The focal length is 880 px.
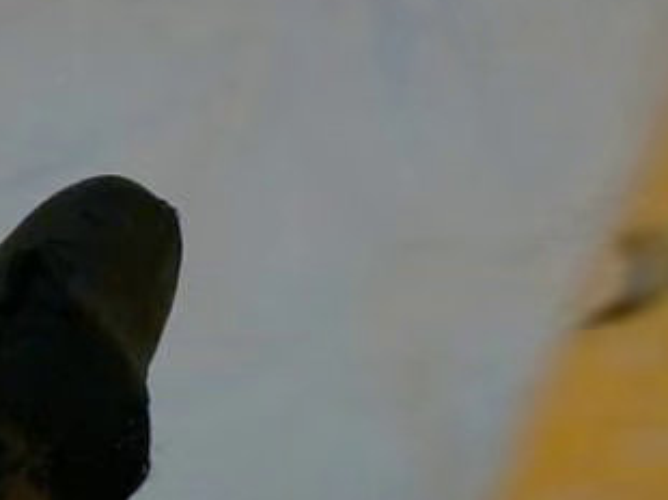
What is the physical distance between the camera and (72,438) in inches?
2.98

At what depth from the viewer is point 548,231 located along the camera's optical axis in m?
0.301

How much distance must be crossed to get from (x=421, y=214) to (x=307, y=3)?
147mm

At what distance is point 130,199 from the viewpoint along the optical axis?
0.100m

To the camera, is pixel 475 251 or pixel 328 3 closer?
pixel 475 251

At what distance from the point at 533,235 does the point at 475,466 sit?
0.083 meters

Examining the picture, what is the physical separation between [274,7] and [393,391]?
213 mm

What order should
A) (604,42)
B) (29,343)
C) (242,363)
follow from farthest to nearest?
1. (604,42)
2. (242,363)
3. (29,343)

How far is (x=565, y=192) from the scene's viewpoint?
0.310 meters

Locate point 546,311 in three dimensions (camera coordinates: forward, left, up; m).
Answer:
(0.282, -0.068, -0.020)

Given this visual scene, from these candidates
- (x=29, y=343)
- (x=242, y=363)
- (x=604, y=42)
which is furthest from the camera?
(x=604, y=42)

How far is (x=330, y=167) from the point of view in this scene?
34.3 centimetres

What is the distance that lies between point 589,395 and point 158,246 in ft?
0.603

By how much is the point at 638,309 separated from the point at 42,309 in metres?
0.218

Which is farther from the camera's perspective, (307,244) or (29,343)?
(307,244)

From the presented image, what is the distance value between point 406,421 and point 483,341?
3.5 centimetres

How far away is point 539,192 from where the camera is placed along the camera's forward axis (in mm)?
314

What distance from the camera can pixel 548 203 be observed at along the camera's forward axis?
1.012 feet

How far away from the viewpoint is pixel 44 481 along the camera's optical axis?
0.071 meters

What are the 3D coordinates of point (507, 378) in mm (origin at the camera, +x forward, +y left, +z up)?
(273, -54, -39)

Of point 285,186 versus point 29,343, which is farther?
point 285,186

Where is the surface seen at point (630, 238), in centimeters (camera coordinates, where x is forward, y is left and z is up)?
(27.2, -9.4, 0.4)

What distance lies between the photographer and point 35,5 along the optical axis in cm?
44.5
